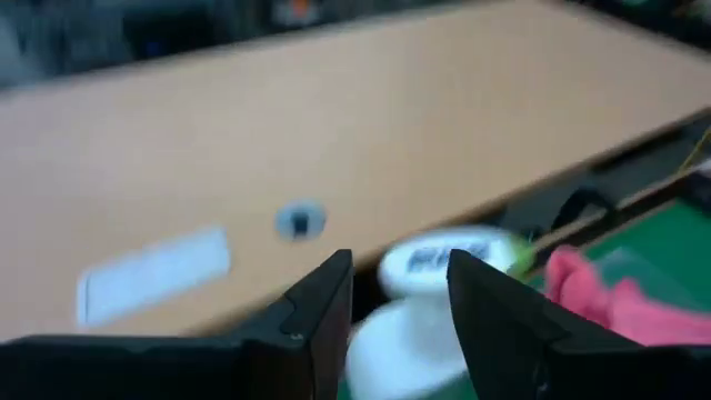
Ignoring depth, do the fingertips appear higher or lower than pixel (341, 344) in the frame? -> higher
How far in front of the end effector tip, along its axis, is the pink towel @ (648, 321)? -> 19.4 centimetres
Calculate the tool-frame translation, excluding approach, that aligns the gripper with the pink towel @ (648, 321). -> 27.4 centimetres right and 17.3 centimetres down
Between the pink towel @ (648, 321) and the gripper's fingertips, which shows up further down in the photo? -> the pink towel @ (648, 321)
